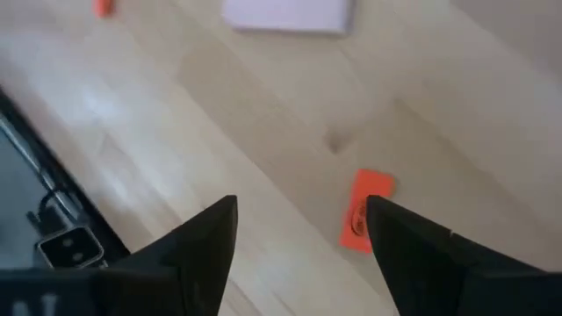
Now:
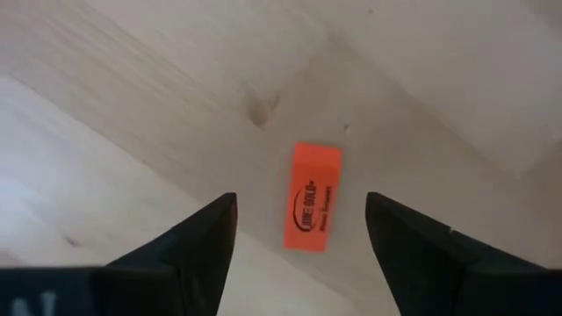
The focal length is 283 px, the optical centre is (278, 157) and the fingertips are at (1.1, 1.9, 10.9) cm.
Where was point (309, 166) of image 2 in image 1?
[366, 186]
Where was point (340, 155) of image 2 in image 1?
[391, 181]
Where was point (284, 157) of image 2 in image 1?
[350, 178]
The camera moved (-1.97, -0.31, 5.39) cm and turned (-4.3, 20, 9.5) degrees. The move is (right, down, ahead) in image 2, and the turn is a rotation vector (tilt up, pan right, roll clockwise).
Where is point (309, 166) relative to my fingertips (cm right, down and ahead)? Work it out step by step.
Match in image 1: (366, 186)
Lens distortion: small
Without the rotation = (366, 186) rotated by (4.3, -20, -9.5) degrees = (266, 158)
Shift in x = 266 - 309 = -43 px
Pixels from centre = 266 - 278 = -12 px
Depth = (focal length * move right - pixels from centre * move ahead) / shift = (283 * (-1.97) - (-12) * 5.39) / (-43) = (-557.51 - (-64.68)) / (-43) = -492.83 / (-43) = 11.5 cm
Right of the camera = (x - centre x) * depth / focal length = (309 - 278) * 11.5 / 283 = 1.3 cm
Down from the camera = (y - centre y) * depth / focal length = (166 - 157) * 11.5 / 283 = 0.4 cm
Offset = (right, down, depth) - fingertips = (1.3, 0.4, 11.5) - (1.1, 1.9, 10.9) = (0.2, -1.5, 0.6) cm
Between the fingers? maybe
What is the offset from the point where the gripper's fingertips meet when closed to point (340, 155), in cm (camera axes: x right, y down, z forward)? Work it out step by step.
Match in image 1: (391, 181)
Lens distortion: small
Without the rotation = (391, 181) rotated by (4.3, -20, -9.5) degrees = (287, 149)
Shift in x = 287 - 340 = -53 px
Pixels from centre = 287 - 278 = 9 px
Depth = (focal length * move right - pixels from centre * move ahead) / shift = (283 * (-1.97) - 9 * 5.39) / (-53) = (-557.51 - 48.51) / (-53) = -606.02 / (-53) = 11.4 cm
Right of the camera = (x - centre x) * depth / focal length = (340 - 278) * 11.4 / 283 = 2.5 cm
Down from the camera = (y - centre y) * depth / focal length = (155 - 157) * 11.4 / 283 = -0.1 cm
Offset = (right, down, depth) - fingertips = (2.5, -0.1, 11.4) - (1.1, 1.9, 10.9) = (1.4, -2.0, 0.5) cm
Between the fingers? maybe
